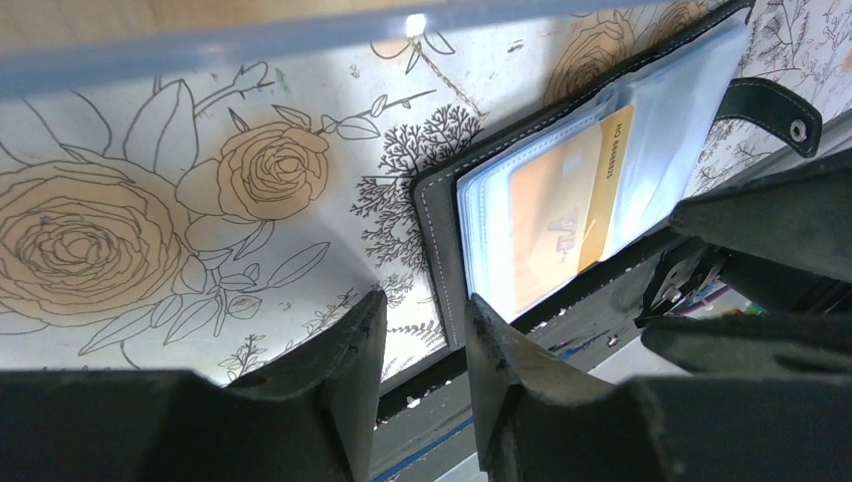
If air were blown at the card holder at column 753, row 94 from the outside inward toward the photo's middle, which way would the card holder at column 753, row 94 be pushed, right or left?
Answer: left
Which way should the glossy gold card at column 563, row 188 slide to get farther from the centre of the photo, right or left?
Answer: right
